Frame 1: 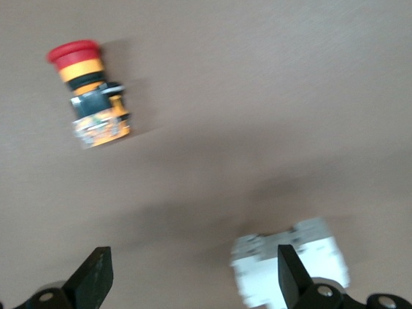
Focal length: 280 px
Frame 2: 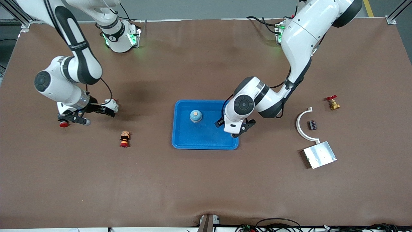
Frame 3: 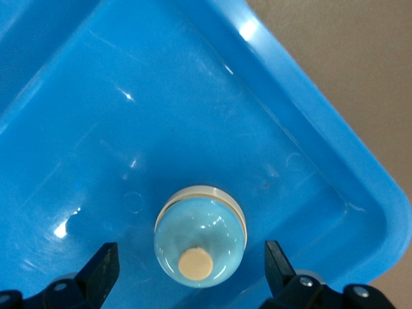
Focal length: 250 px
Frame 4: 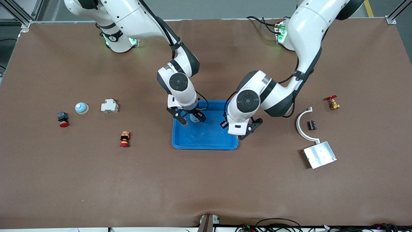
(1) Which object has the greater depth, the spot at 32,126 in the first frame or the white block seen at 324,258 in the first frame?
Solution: The spot at 32,126 in the first frame
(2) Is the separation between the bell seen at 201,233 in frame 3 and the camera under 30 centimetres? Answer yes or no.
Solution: Yes
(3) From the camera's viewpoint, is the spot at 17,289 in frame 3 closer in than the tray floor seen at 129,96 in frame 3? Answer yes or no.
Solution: No
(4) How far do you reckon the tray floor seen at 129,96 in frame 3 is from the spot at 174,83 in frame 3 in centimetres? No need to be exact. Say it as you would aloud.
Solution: Three centimetres
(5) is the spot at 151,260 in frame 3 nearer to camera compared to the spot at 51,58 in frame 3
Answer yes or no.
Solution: No
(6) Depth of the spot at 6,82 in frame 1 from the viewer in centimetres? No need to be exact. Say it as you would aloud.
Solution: Twenty-five centimetres
